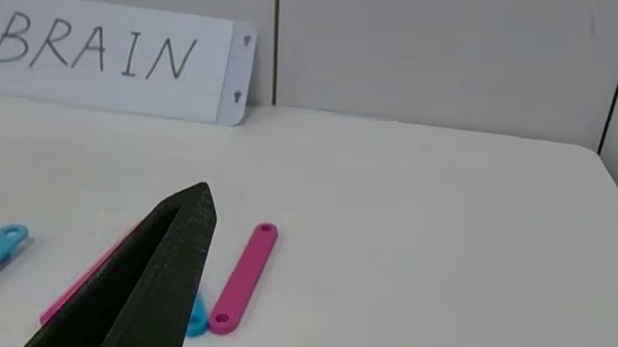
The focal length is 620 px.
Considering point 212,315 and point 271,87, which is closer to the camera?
point 212,315

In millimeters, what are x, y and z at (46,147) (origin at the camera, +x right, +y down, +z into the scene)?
(-242, -23, 623)

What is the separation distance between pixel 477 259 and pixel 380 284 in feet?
0.30

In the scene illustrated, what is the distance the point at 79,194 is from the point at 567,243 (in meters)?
0.42

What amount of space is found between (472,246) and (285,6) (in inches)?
13.99

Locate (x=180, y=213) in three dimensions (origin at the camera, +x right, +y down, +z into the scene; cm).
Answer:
(-2.3, 0.7, 11.6)

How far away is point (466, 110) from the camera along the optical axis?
0.72 meters

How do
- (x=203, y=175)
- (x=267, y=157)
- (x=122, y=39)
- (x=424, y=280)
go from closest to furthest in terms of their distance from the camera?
(x=424, y=280), (x=203, y=175), (x=267, y=157), (x=122, y=39)

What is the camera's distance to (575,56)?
2.206ft

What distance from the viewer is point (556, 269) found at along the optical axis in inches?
18.73

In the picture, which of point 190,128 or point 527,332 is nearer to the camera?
point 527,332

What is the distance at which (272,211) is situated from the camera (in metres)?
0.54

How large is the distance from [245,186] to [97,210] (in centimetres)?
12.5

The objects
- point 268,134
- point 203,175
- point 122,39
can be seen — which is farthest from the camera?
point 122,39

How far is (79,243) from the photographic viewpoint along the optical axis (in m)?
0.48

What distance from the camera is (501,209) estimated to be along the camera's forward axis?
0.56 m

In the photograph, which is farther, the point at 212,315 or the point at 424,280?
the point at 424,280

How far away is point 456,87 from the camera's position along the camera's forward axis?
0.71 meters

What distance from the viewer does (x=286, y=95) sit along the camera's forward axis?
2.466 feet

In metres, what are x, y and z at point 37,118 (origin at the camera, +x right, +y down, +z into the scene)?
(-0.271, -0.053, 0.679)

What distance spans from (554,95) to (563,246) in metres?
0.25

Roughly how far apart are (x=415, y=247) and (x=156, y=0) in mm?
424

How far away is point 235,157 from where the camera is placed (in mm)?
627
